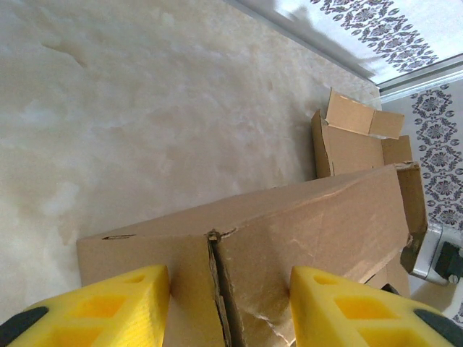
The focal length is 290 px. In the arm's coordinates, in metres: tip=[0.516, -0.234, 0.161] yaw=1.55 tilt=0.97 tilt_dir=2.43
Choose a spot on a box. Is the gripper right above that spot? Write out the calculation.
Box: at (230, 251)
Going straight down, the gripper lands at: (229, 279)
Gap right in the picture ≈ -0.008 m
Gap up in the picture ≈ 0.009 m
Picture right, in the arm's axes = (cos(yaw), sin(yaw)) = (cos(1.55), sin(1.55)) = (0.021, 1.000)
Picture up, in the arm's axes = (-sin(yaw), cos(yaw)) = (-1.000, 0.021)
Move = gap right · picture right + gap up · picture up = -0.008 · (0.021, 1.000) + 0.009 · (-1.000, 0.021) = (-0.009, -0.008) m
New position = tip + move = (0.516, -0.234) + (-0.009, -0.008) = (0.507, -0.242) m
Length of the move = √((-0.009)² + (-0.008)²) = 0.012 m
Lined up (within 0.02 m)? 0.012 < 0.02, so yes
